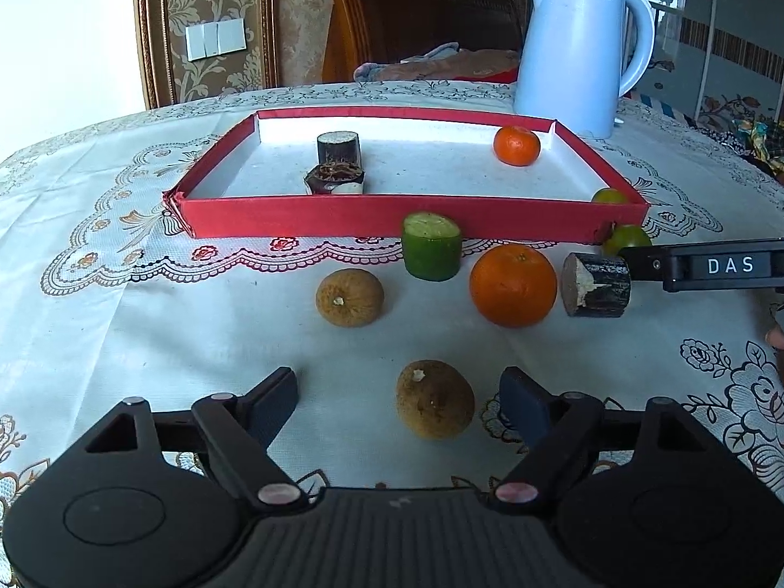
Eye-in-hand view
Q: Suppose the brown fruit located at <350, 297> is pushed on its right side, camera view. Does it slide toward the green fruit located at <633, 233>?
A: no
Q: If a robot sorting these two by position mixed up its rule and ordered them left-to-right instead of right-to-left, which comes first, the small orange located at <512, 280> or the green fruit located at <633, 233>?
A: the small orange
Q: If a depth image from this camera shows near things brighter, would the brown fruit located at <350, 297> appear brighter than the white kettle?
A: yes
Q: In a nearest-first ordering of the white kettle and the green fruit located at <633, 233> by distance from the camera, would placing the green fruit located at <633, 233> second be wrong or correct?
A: wrong
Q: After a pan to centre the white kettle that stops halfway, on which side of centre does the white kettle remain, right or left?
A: right
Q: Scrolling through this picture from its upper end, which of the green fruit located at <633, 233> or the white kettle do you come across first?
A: the white kettle
